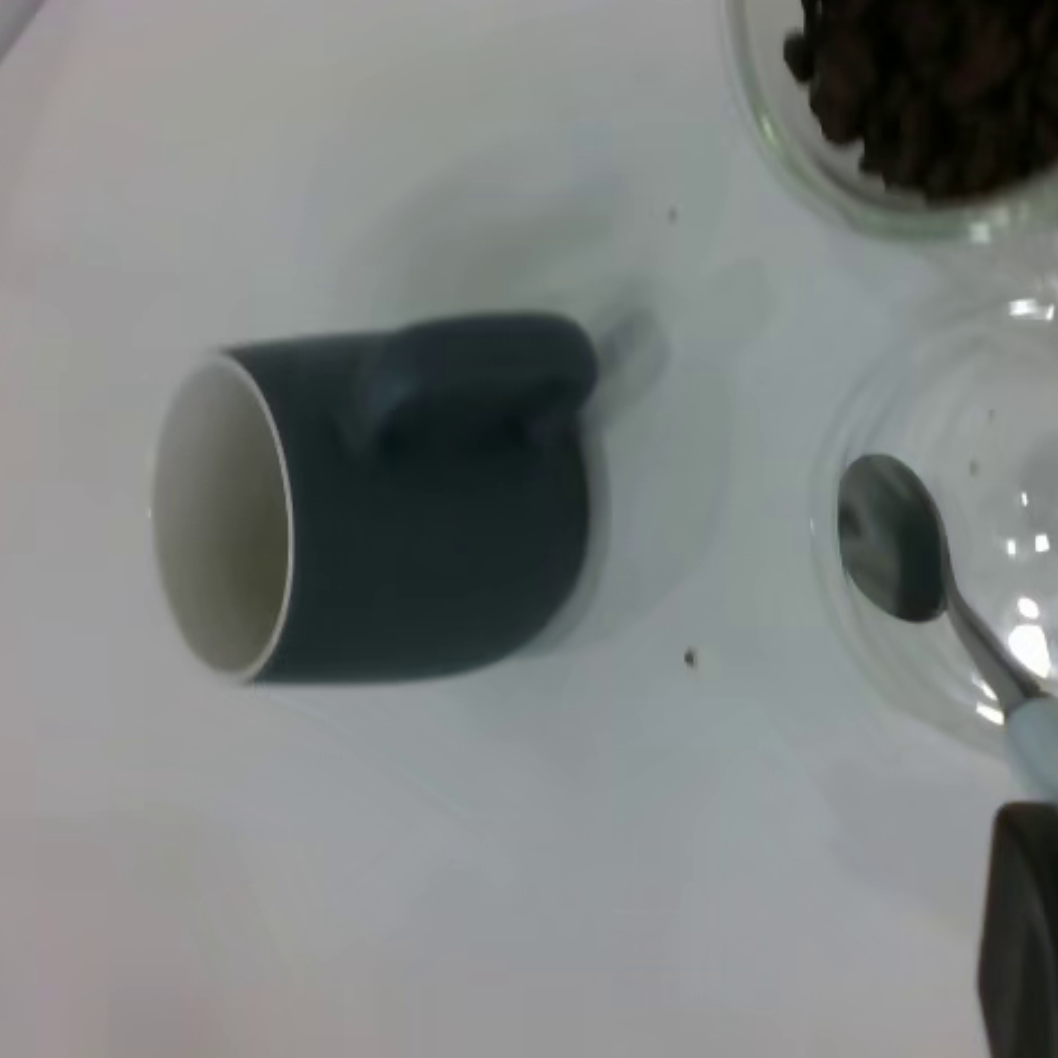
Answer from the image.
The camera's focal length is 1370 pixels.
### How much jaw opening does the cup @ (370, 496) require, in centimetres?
11.1 cm

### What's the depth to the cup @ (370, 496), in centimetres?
30.6 cm

